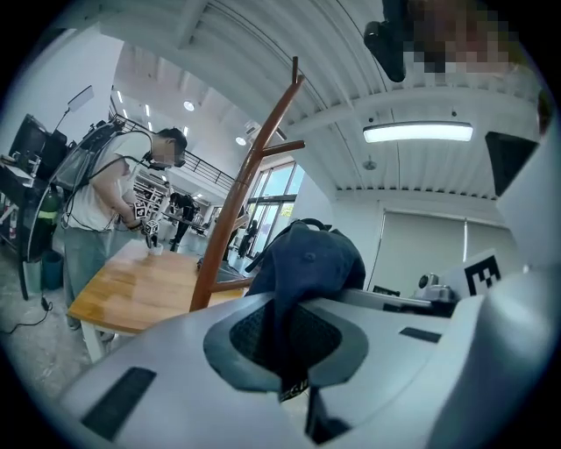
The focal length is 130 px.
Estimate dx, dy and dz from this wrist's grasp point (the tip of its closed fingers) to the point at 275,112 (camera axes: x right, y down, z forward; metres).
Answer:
(-0.018, -0.314, 0.140)

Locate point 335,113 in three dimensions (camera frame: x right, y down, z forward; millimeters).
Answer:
(623, -1270, 1167)

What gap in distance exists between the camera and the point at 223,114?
14.400 ft

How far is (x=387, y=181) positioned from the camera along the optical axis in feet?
6.583

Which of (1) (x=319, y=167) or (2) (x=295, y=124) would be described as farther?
(1) (x=319, y=167)

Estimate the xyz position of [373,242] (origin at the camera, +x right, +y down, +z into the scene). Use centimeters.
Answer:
(183.0, 32.9, 226.2)

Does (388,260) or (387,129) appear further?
(388,260)

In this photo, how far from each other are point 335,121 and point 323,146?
25.64 inches

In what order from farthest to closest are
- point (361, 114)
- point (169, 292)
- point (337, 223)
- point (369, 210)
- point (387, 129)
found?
point (337, 223)
point (369, 210)
point (361, 114)
point (387, 129)
point (169, 292)

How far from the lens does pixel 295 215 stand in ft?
12.226

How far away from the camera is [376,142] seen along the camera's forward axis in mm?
1414

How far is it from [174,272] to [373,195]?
128.73 inches

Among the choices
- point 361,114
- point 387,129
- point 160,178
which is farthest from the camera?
point 160,178

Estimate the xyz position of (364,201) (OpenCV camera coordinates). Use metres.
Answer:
(1.813, -0.527, 2.552)

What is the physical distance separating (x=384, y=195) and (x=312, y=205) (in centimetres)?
173.1

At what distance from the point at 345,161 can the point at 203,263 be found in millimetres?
2511

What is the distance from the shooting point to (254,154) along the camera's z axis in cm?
22.6

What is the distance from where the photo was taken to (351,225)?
8.651 feet

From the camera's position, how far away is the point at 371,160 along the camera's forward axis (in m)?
1.412

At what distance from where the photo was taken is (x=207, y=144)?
17.845 feet

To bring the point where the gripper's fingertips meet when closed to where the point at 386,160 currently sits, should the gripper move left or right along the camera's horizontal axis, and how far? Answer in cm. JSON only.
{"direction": "right", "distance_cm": 163.6}

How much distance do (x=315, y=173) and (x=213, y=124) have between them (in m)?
5.974

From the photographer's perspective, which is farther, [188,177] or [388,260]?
[188,177]

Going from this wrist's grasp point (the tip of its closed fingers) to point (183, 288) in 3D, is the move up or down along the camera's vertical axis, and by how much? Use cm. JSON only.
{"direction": "down", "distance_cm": 29.7}

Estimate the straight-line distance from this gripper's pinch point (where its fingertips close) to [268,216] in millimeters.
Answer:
4983

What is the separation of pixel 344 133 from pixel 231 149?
6382mm

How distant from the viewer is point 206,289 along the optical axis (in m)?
0.187
